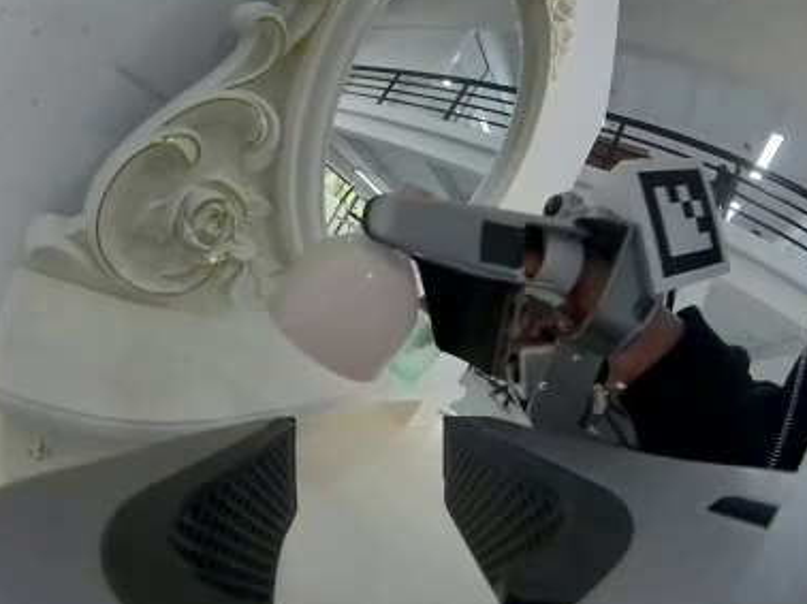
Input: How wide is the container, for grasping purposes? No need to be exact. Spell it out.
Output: seventy-one millimetres
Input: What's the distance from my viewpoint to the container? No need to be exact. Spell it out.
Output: one hundred fifty-two millimetres
